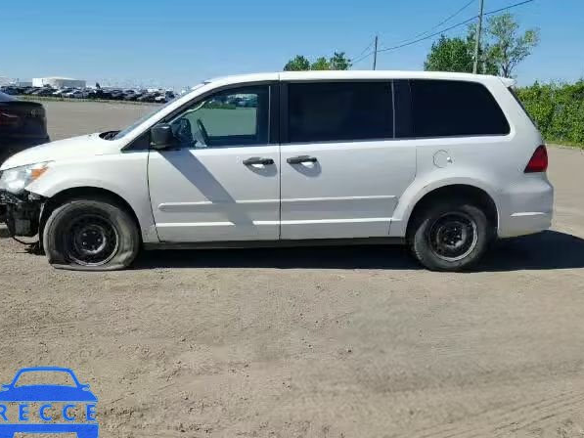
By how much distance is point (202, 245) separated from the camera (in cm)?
570

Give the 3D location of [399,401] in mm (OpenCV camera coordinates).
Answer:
(623, 1056, 3453)

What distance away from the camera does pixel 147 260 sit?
6.01 metres

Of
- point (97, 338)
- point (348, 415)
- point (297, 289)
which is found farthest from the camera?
point (297, 289)

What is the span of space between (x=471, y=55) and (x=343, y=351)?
76.7 metres

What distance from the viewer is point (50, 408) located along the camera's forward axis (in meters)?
3.22

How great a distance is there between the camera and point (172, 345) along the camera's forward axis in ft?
13.4

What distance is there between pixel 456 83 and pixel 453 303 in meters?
2.20

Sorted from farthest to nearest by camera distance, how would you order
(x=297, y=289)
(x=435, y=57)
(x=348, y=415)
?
(x=435, y=57) > (x=297, y=289) > (x=348, y=415)

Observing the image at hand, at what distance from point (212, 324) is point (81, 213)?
74.1 inches

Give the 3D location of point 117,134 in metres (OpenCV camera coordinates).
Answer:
(-1.76, -0.85, 6.02)

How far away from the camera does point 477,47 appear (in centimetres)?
4238

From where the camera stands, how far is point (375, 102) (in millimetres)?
5744

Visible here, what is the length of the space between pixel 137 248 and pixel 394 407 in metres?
3.11

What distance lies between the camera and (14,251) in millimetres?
6149

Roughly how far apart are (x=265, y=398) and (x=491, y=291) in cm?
279

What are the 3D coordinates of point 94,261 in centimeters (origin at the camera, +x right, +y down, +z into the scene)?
(-186, 40, 560)

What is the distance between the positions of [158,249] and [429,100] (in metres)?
3.04

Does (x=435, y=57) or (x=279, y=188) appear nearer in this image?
(x=279, y=188)

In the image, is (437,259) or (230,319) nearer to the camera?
(230,319)

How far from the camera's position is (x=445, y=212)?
18.9 ft

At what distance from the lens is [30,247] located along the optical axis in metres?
6.21

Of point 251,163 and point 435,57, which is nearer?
point 251,163
